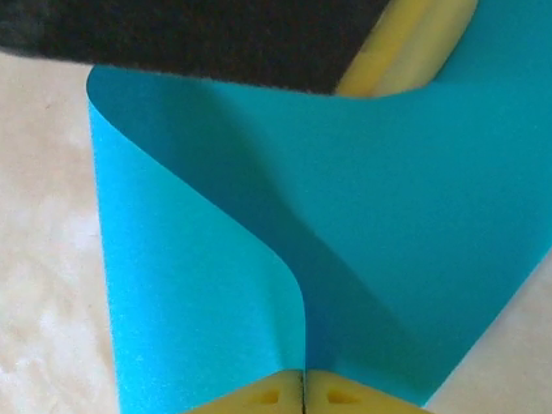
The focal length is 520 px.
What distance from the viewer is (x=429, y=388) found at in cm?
8.8

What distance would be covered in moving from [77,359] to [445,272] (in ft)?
0.305

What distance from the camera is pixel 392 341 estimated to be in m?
0.088

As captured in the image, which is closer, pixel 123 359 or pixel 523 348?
pixel 523 348

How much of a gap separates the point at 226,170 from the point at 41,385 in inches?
3.13

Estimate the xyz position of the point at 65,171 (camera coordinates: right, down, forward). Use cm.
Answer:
(-5.4, -0.9, 13.4)

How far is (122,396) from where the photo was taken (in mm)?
118

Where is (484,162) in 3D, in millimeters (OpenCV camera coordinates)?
(35, -7, 83)

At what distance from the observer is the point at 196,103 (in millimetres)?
109

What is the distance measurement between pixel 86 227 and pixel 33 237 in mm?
19

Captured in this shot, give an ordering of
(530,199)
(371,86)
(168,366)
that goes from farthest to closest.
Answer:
(168,366), (530,199), (371,86)

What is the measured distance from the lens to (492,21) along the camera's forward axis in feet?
0.276

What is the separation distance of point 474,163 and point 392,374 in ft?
0.127

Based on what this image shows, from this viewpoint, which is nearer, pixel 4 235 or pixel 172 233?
pixel 172 233

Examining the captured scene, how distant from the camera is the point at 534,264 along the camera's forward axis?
83mm

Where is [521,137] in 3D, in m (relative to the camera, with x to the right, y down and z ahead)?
(0.040, -0.011, 0.082)

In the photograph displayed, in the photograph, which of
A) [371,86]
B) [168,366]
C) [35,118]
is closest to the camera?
[371,86]

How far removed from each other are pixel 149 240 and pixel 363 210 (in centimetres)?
4.7

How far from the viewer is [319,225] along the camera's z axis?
3.72 inches

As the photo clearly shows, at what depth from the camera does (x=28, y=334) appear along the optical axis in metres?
0.137

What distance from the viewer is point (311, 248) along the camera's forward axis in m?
0.095
